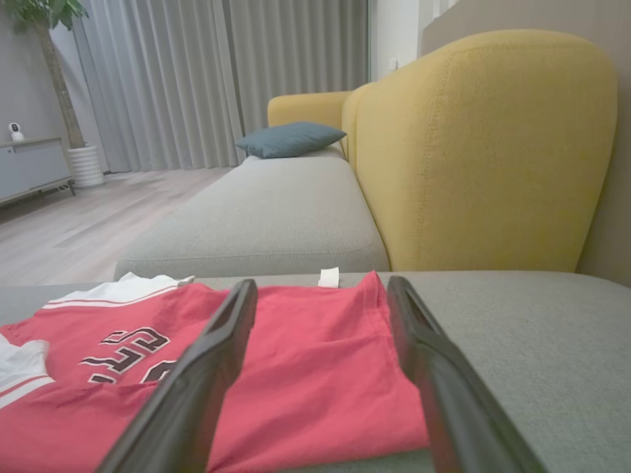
Which is nearest the camera out of the point at x=496, y=69 and the point at x=46, y=197?
=> the point at x=496, y=69
How far does the yellow backrest seen at x=482, y=151 lie from the point of view of this shot?
=> 48.0 cm
Check: the point at x=8, y=184 nearer than 130 cm to camera?
=> no
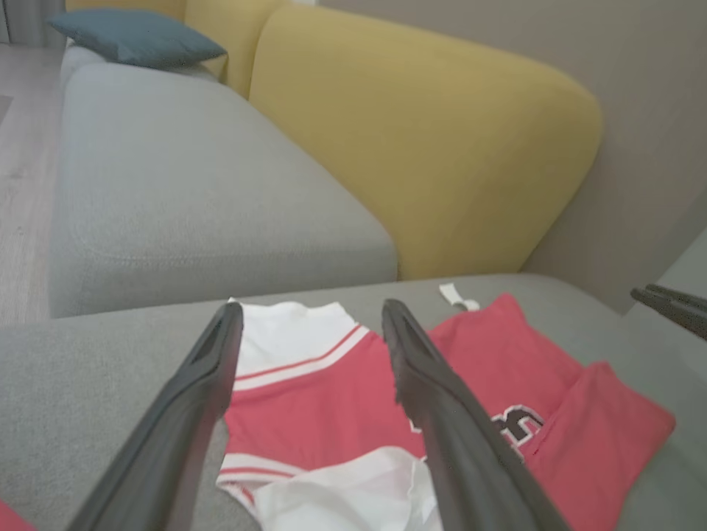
Which is nearest the camera out of the point at x=303, y=31 and the point at x=375, y=234?
=> the point at x=375, y=234
How far does the yellow backrest seen at x=427, y=125 lie from the point of view of this shot?
=> 70.8 cm
Check: the point at x=274, y=60 nearer than 200 cm to camera?
=> yes
